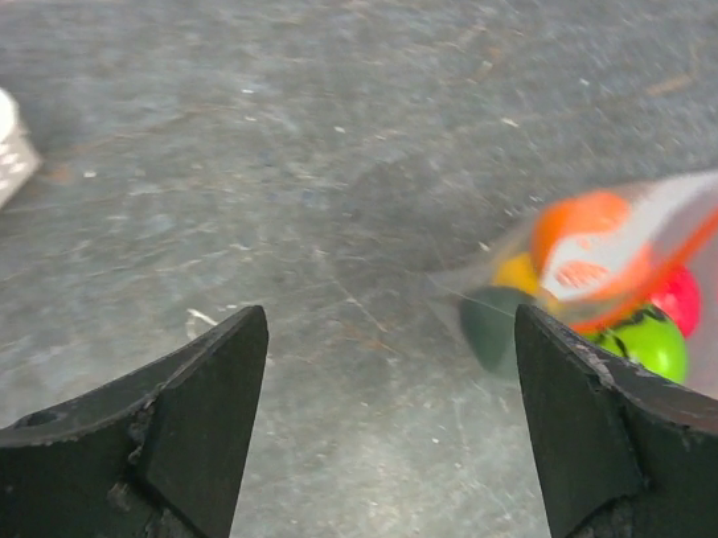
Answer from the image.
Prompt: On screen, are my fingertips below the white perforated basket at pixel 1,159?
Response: yes

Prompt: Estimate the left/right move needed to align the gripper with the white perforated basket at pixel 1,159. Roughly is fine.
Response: 23 cm left

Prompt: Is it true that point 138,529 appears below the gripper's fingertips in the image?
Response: yes

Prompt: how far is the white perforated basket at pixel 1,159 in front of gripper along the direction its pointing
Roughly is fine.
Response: 16 cm

